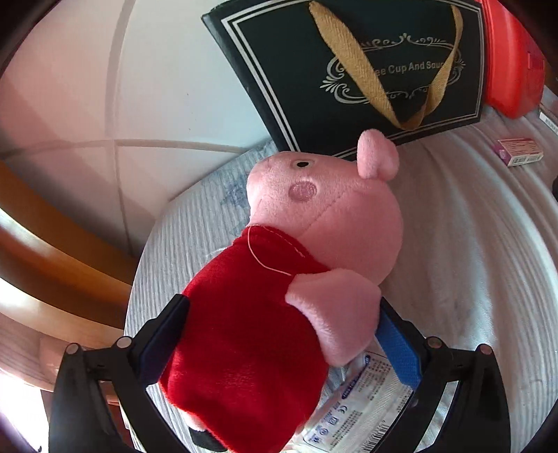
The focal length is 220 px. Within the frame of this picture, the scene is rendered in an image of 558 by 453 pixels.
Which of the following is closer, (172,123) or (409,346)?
(409,346)

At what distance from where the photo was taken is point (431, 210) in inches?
5.56

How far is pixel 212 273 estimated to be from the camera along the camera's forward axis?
97 millimetres

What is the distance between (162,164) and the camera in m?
0.243

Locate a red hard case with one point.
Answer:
[509,69]

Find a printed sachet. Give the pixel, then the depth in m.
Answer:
[363, 411], 0.084 m

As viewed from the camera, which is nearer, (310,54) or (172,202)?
(310,54)

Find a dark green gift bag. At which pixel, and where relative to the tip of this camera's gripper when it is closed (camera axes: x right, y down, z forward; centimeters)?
(349, 69), offset (4.6, -14.4, -2.6)

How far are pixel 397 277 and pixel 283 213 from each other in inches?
3.63

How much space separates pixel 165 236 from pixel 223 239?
0.332ft

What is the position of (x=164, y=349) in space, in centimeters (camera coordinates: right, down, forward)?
(-4.8, 4.8, 7.3)

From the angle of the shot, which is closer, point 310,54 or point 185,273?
point 310,54

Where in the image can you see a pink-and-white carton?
(520, 151)

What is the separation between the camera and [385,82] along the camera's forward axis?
117mm

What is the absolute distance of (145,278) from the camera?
0.774 feet

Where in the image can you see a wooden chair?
(52,244)

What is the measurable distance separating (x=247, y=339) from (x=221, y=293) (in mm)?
23

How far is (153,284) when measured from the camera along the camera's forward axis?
8.86 inches

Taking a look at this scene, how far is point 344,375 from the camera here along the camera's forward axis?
0.366ft

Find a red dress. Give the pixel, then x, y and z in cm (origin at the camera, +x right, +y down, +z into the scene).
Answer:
(272,278), at (-0.3, 1.8, 9.2)

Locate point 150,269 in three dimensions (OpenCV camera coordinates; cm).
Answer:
(-16.4, 4.2, 23.8)

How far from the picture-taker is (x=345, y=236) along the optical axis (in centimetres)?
10.1

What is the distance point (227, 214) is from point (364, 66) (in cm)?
18.5
